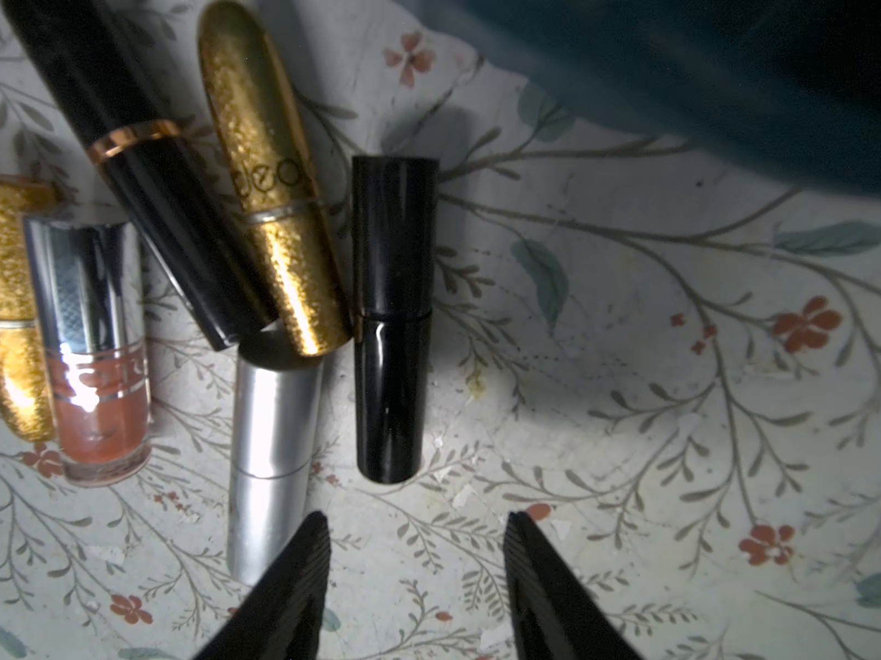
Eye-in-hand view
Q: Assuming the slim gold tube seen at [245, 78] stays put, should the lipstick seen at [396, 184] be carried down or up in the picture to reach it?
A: up
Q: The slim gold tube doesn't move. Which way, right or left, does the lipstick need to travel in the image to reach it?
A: left
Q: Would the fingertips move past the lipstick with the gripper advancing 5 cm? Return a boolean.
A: true
